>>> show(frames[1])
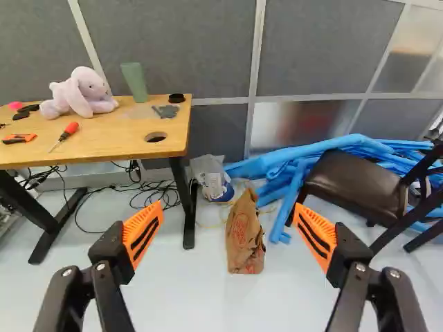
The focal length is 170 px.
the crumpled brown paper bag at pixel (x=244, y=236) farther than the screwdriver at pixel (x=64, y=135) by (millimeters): 299
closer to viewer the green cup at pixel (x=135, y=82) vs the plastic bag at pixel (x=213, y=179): green cup
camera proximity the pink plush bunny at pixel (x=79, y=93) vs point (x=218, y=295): pink plush bunny at pixel (x=79, y=93)
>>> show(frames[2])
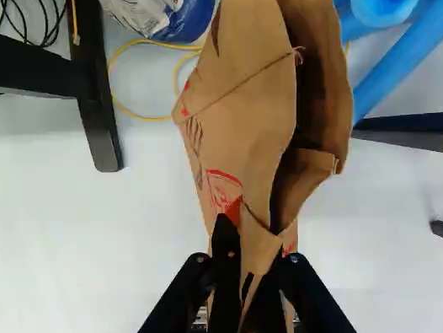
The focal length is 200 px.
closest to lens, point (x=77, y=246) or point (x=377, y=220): point (x=377, y=220)
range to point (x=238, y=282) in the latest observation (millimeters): 106
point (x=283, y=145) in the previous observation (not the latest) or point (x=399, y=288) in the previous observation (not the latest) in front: point (x=399, y=288) in the previous observation (not the latest)
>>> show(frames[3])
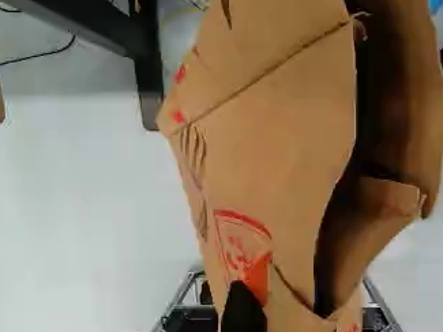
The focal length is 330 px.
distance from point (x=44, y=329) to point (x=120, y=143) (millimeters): 760
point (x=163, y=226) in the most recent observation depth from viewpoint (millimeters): 1111
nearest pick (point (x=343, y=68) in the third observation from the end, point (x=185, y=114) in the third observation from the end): point (x=185, y=114) in the third observation from the end
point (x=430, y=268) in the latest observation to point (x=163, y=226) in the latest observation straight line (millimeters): 912
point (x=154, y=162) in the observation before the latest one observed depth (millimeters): 608
